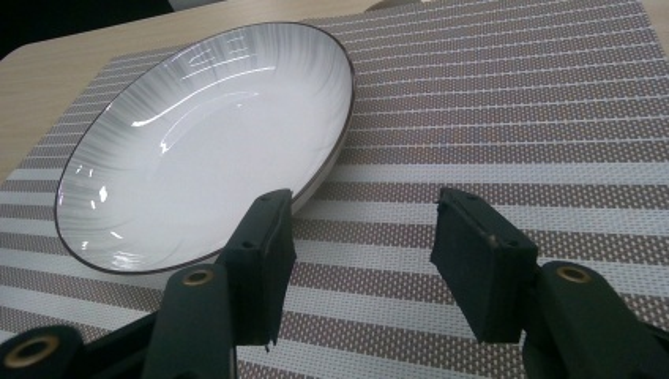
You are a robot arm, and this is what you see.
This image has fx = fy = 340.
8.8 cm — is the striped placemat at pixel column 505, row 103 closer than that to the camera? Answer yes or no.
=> no
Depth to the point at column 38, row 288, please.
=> 20.2 cm
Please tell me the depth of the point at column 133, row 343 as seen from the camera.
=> 6.4 cm
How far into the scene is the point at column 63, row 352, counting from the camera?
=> 5.3 cm
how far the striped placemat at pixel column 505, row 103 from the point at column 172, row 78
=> 22.0 cm
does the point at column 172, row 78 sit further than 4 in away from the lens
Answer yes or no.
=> yes
